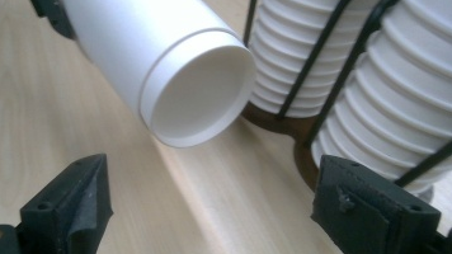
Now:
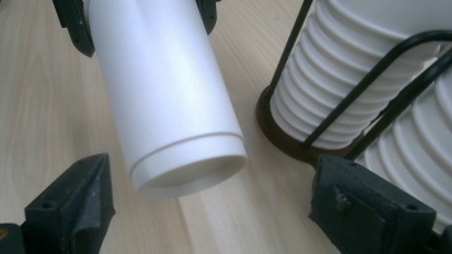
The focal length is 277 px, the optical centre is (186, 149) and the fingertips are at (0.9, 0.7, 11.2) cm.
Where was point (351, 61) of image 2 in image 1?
[305, 21]
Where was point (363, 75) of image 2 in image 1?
[319, 32]
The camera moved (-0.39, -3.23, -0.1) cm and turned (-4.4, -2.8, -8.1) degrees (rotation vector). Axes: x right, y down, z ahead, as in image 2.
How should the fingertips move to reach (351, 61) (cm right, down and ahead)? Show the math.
In image 1: (305, 21)
Lens distortion: small
Without the rotation = (305, 21) rotated by (4.4, 2.8, 8.1) degrees = (346, 11)
Disparity in y = 11 − 61 = -50 px
Pixels from centre = 11 − 149 = -138 px
Depth = (focal length × move down − pixels from centre × move ahead) ÷ disparity = (277 × (-3.23) − (-138) × (-0.1)) ÷ (-50) = (-894.71 − 13.8) ÷ (-50) = -908.51 ÷ (-50) = 18.2 cm
Right of the camera = (x − centre x) × depth ÷ focal length = (351 − 186) × 18.2 ÷ 277 = 10.8 cm
Down from the camera = (y − centre y) × depth ÷ focal length = (61 − 149) × 18.2 ÷ 277 = -5.8 cm
From the fingertips = (right, down, depth) − fingertips = (10.8, -5.8, 18.2) − (0.9, 0.7, 11.2) = (9.9, -6.5, 7.0) cm
Between the fingers? no
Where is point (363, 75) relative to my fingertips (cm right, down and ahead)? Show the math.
In image 1: (319, 32)
Lens distortion: small
Without the rotation = (319, 32) rotated by (4.4, 2.8, 8.1) degrees = (359, 25)
Disparity in y = 25 − 75 = -50 px
Pixels from centre = 25 − 149 = -124 px
Depth = (focal length × move down − pixels from centre × move ahead) ÷ disparity = (277 × (-3.23) − (-124) × (-0.1)) ÷ (-50) = (-894.71 − 12.4) ÷ (-50) = -907.11 ÷ (-50) = 18.1 cm
Right of the camera = (x − centre x) × depth ÷ focal length = (363 − 186) × 18.1 ÷ 277 = 11.6 cm
Down from the camera = (y − centre y) × depth ÷ focal length = (75 − 149) × 18.1 ÷ 277 = -4.8 cm
From the fingertips = (right, down, depth) − fingertips = (11.6, -4.8, 18.1) − (0.9, 0.7, 11.2) = (10.7, -5.5, 6.9) cm
Between the fingers? no
